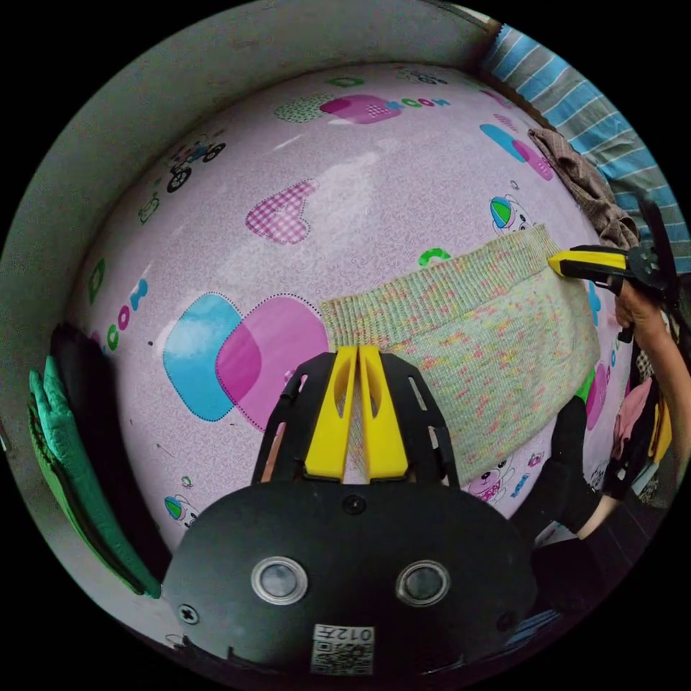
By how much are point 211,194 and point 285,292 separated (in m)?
0.19

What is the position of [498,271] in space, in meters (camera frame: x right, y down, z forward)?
(0.178, -0.093, 0.187)

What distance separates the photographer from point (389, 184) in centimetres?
18.4

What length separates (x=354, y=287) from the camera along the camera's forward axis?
185 millimetres

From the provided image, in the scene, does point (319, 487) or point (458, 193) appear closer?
point (319, 487)

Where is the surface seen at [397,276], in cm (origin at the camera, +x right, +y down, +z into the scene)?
(4.9, -7.3, 18.4)

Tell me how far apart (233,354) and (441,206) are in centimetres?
28.1

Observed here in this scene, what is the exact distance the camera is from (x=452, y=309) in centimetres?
18.7

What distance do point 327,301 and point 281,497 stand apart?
6.26 inches

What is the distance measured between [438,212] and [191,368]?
0.33 meters

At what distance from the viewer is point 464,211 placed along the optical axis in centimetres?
18.6

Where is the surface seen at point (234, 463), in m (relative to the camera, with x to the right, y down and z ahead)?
(-0.127, 0.127, 0.187)

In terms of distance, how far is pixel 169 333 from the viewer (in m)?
0.18

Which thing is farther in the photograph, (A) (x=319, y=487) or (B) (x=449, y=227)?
(B) (x=449, y=227)

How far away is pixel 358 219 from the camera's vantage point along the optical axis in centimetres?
18.4

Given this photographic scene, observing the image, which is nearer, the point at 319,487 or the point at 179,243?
the point at 319,487

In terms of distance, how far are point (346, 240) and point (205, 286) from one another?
0.16 m

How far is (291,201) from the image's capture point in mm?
183

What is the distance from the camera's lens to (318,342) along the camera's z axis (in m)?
0.18

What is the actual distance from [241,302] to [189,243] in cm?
12.0

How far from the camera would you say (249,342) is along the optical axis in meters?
0.18
